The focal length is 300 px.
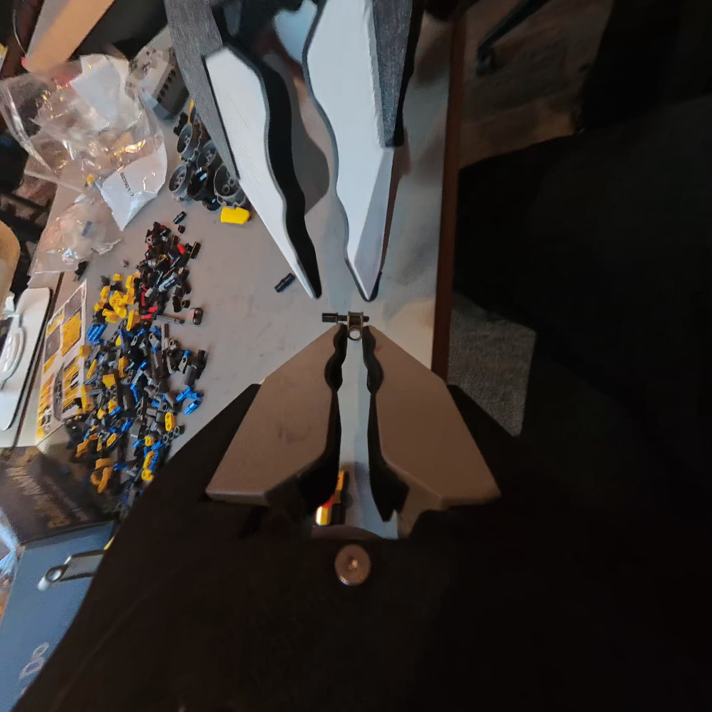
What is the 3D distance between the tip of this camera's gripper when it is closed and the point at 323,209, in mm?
105

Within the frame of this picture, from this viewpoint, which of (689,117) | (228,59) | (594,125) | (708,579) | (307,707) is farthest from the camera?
(594,125)

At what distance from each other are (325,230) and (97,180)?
338 millimetres

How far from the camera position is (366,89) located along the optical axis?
9.9 cm

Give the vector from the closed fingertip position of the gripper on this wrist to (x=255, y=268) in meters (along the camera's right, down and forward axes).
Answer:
(-0.078, -0.053, 0.080)

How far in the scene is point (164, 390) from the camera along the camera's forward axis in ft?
0.833

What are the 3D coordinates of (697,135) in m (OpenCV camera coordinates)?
(0.210, -0.135, 0.184)

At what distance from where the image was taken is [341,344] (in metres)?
0.121

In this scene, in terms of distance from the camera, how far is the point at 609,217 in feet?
0.668

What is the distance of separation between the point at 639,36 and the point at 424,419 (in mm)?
655

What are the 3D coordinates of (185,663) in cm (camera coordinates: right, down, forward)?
(-2.3, 4.1, 4.0)

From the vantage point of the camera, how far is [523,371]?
0.727m

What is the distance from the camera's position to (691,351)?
17.8cm

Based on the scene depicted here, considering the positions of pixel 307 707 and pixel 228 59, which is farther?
pixel 228 59

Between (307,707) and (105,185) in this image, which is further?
(105,185)

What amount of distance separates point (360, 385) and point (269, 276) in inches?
4.50

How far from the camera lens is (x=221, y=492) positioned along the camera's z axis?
0.212 ft

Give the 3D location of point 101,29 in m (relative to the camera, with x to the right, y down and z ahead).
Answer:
(-0.399, -0.512, 0.468)

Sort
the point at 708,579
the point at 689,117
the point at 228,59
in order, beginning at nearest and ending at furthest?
1. the point at 228,59
2. the point at 708,579
3. the point at 689,117

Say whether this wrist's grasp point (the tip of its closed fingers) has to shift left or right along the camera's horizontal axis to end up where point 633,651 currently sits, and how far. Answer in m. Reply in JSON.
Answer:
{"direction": "right", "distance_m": 0.041}

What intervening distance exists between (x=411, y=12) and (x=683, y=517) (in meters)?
0.286

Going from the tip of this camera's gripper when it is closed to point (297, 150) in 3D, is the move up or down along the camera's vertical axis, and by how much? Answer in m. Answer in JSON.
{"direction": "up", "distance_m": 0.083}

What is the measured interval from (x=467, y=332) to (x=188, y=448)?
817mm

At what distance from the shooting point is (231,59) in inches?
4.35

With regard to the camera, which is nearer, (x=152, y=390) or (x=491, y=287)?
(x=152, y=390)

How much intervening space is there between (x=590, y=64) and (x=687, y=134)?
945 millimetres

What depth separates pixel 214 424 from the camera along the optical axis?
0.081 m
